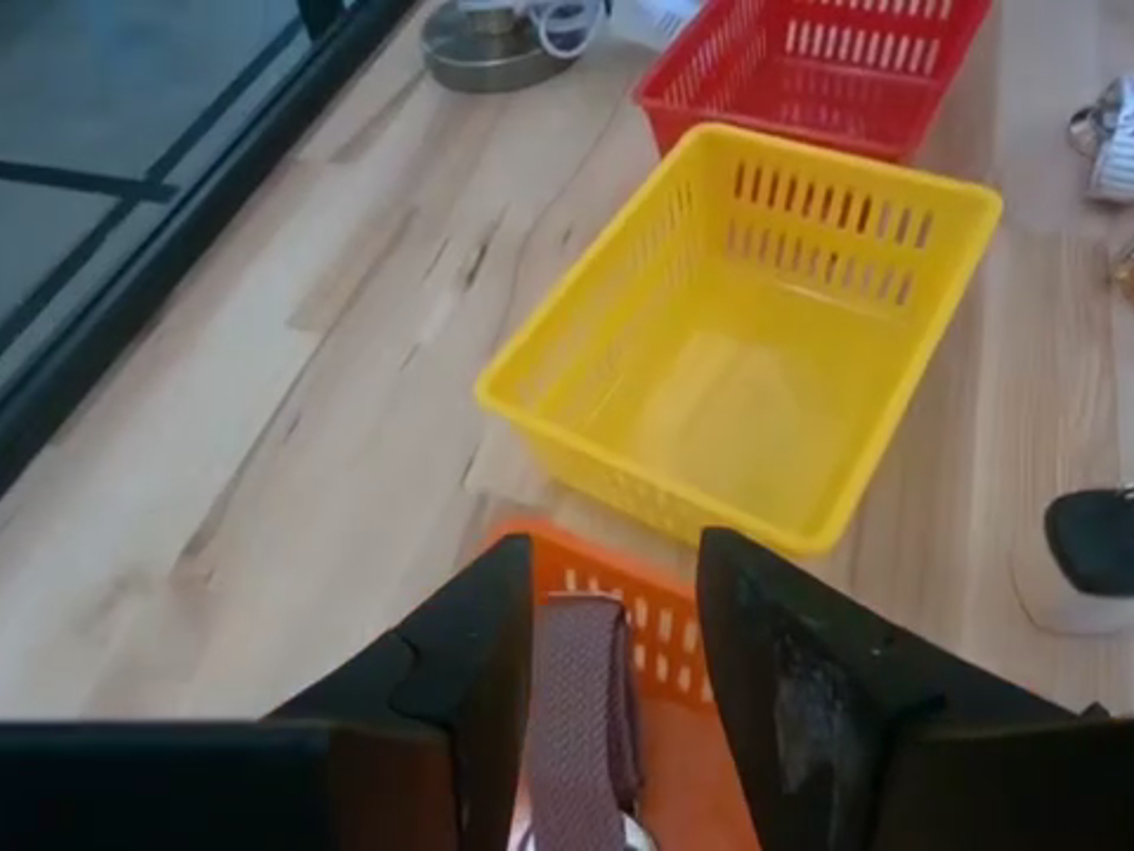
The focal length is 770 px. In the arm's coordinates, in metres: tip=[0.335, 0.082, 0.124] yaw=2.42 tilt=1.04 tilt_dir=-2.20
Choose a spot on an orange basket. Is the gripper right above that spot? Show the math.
Orange basket: at (693, 816)
Spot straight below the gripper: (669, 798)
Offset right in the image ≈ 0.006 m
Offset up in the image ≈ -0.005 m
Image right, in the arm's axes = (cos(yaw), sin(yaw)) = (cos(2.42), sin(2.42)) = (-0.751, 0.661)
Image up, in the arm's axes = (-sin(yaw), cos(yaw)) = (-0.661, -0.751)
Move = offset right * image right + offset up * image up = 0.006 * (-0.751, 0.661) + (-0.005) * (-0.661, -0.751) = (-0.001, 0.008) m
New position = tip + move = (0.335, 0.082) + (-0.001, 0.008) = (0.334, 0.090) m
Distance to move = sqrt((-0.001)^2 + 0.008^2) = 0.008 m
Lined up (within 0.02 m)? 0.008 < 0.02, so yes
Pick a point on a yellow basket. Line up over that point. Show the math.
Yellow basket: at (702, 379)
Spot straight below the gripper: (669, 798)
Offset right in the image ≈ 0.027 m
Offset up in the image ≈ 0.145 m
Image right, in the arm's axes = (cos(yaw), sin(yaw)) = (cos(2.42), sin(2.42)) = (-0.751, 0.661)
Image up, in the arm's axes = (-sin(yaw), cos(yaw)) = (-0.661, -0.751)
Move = offset right * image right + offset up * image up = 0.027 * (-0.751, 0.661) + 0.145 * (-0.661, -0.751) = (-0.116, -0.091) m
New position = tip + move = (0.335, 0.082) + (-0.116, -0.091) = (0.219, -0.009) m
Distance to move = sqrt((-0.116)^2 + (-0.091)^2) = 0.147 m
Lined up to begin with (within 0.02 m)? 0.147 >= 0.02, so no
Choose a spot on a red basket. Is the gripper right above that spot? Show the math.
Red basket: at (823, 72)
Spot straight below the gripper: (669, 798)
Offset right in the image ≈ 0.113 m
Offset up in the image ≈ 0.339 m
Image right, in the arm's axes = (cos(yaw), sin(yaw)) = (cos(2.42), sin(2.42)) = (-0.751, 0.661)
Image up, in the arm's axes = (-sin(yaw), cos(yaw)) = (-0.661, -0.751)
Move = offset right * image right + offset up * image up = 0.113 * (-0.751, 0.661) + 0.339 * (-0.661, -0.751) = (-0.309, -0.180) m
New position = tip + move = (0.335, 0.082) + (-0.309, -0.180) = (0.026, -0.098) m
Distance to move = sqrt((-0.309)^2 + (-0.180)^2) = 0.358 m
Lined up (within 0.02 m)? 0.358 >= 0.02, so no
